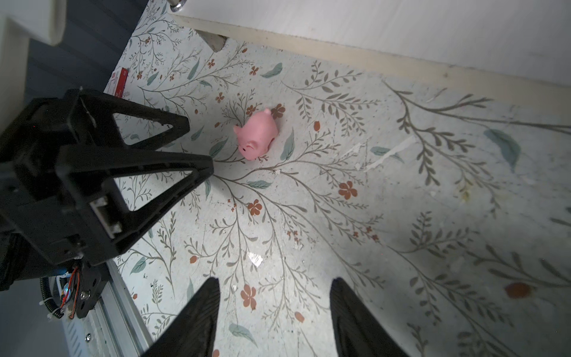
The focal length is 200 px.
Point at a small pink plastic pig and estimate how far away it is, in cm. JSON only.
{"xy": [258, 133], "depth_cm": 18.6}
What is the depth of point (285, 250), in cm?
17.4
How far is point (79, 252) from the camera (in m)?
0.12
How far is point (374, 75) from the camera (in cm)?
17.2
